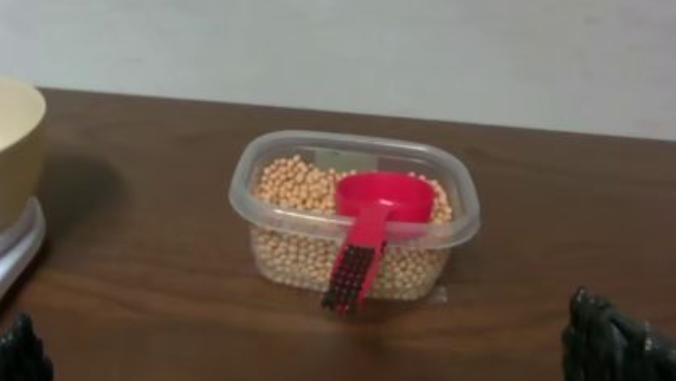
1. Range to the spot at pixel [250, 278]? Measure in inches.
14.3 in
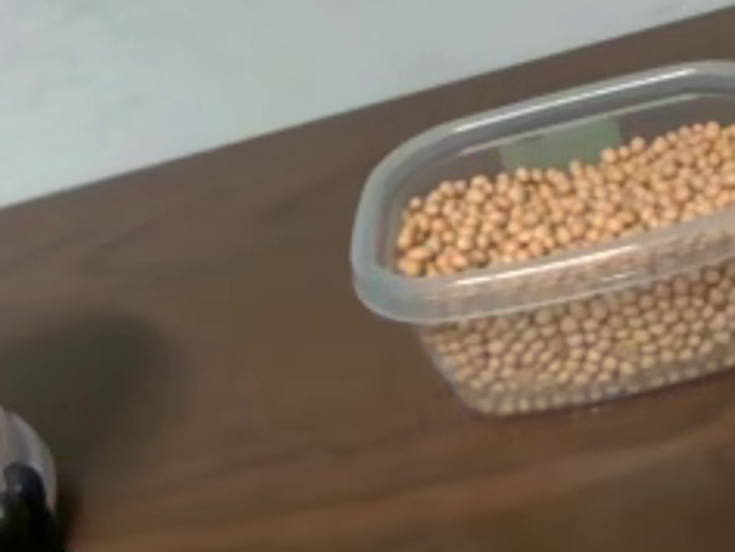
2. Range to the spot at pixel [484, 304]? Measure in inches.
12.1 in
